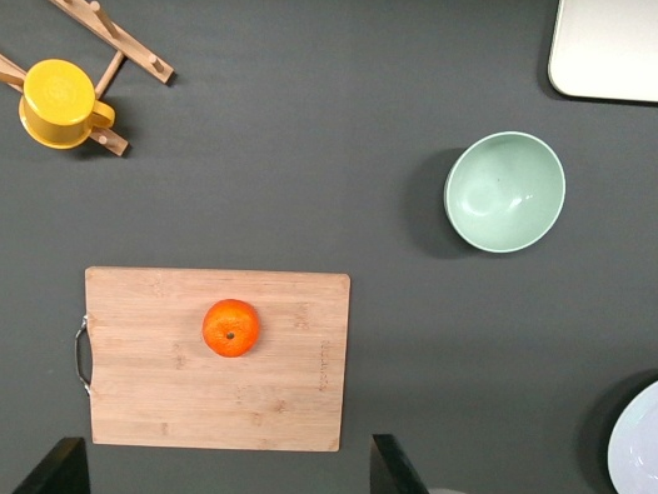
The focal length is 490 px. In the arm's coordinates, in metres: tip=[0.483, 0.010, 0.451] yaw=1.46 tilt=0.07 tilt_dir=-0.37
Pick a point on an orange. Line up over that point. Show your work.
Orange: pixel (230, 325)
Spot straight below the gripper: (260, 277)
Gap right in the picture ≈ -0.034 m
Gap up in the picture ≈ -0.046 m
Picture right, in the arm's axes = (cos(yaw), sin(yaw)) = (cos(1.46), sin(1.46)) = (0.111, 0.994)
Picture up, in the arm's axes = (-sin(yaw), cos(yaw)) = (-0.994, 0.111)
Move = gap right × picture right + gap up × picture up = -0.034 × (0.111, 0.994) + (-0.046) × (-0.994, 0.111) = (0.042, -0.039) m
New position = tip + move = (0.483, 0.010) + (0.042, -0.039) = (0.525, -0.029) m
Distance to move = √(0.042² + (-0.039)²) = 0.057 m
Lined up before moving (within 0.02 m)? 0.057 ≥ 0.02, so no
